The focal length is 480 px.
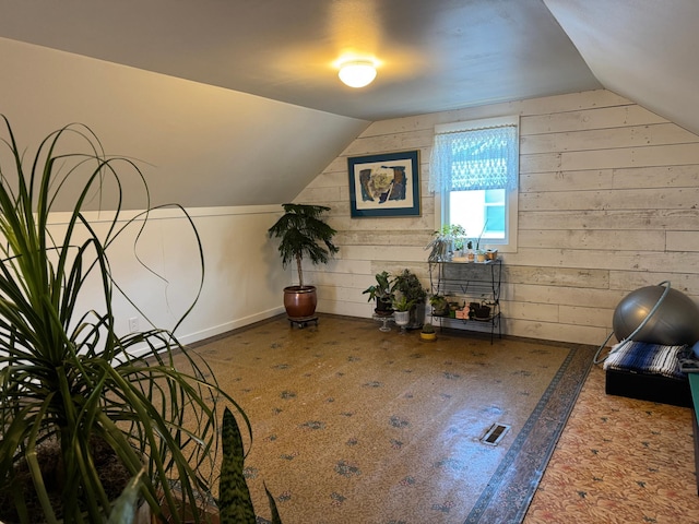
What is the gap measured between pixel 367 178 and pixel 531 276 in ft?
6.50

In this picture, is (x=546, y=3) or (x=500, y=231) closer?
(x=546, y=3)

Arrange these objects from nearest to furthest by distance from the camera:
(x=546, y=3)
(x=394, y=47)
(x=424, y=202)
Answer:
(x=546, y=3), (x=394, y=47), (x=424, y=202)

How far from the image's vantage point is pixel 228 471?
67cm

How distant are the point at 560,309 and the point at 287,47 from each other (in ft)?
10.7

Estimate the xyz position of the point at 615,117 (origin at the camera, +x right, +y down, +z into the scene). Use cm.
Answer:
(215, -117, 387)

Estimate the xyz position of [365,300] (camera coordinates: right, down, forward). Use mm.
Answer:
(181, 443, 5477)

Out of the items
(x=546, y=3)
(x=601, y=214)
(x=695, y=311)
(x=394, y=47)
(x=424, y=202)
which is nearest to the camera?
(x=546, y=3)

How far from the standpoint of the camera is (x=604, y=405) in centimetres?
307

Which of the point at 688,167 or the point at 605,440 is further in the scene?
the point at 688,167

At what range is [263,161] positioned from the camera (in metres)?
4.62

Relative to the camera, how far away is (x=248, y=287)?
537cm

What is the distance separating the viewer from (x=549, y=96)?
4105 mm

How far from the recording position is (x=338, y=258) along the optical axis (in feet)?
18.4

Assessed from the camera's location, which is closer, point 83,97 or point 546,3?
point 546,3

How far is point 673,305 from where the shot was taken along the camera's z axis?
11.1ft

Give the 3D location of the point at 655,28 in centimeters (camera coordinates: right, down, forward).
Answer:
(99, -76, 156)

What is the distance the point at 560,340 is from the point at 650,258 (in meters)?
1.02

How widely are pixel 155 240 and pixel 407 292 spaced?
246 centimetres

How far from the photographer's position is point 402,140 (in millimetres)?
4965

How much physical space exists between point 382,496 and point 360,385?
131 centimetres

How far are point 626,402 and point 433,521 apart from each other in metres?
1.77

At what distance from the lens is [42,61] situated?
2406 millimetres
